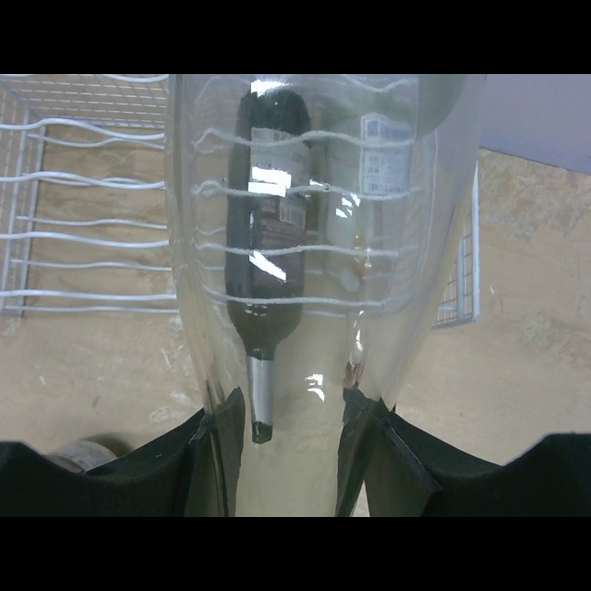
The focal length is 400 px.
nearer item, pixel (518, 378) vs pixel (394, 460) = Pixel (394, 460)
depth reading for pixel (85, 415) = 14.3 inches
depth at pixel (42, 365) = 14.5 inches
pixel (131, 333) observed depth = 14.7 inches
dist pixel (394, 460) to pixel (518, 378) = 13.8 inches
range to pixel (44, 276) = 15.0 inches
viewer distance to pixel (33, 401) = 14.4 inches
